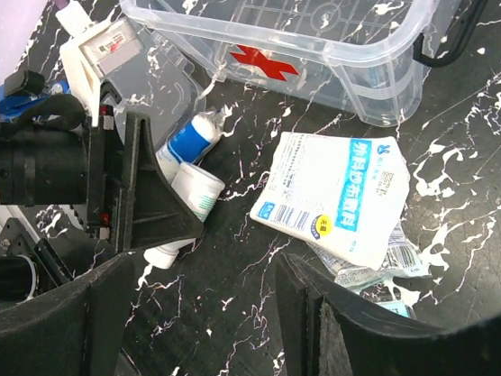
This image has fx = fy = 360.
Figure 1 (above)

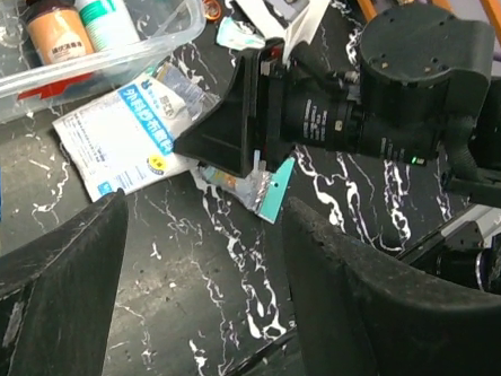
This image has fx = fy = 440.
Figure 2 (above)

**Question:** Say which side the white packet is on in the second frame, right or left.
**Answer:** Left

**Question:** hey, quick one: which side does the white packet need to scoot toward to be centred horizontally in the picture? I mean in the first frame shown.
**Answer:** Left

